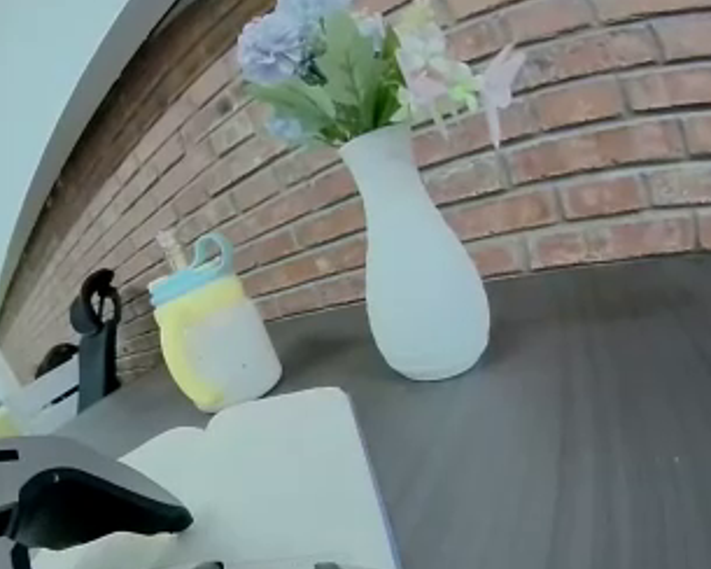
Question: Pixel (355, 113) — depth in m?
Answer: 0.25 metres

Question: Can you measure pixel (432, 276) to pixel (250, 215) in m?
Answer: 0.53 metres

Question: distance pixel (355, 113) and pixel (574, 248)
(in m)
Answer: 0.39 metres

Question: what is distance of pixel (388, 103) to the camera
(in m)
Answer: 0.25 metres

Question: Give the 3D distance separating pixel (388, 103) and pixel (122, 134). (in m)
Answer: 0.87 metres

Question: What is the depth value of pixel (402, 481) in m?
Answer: 0.19 metres

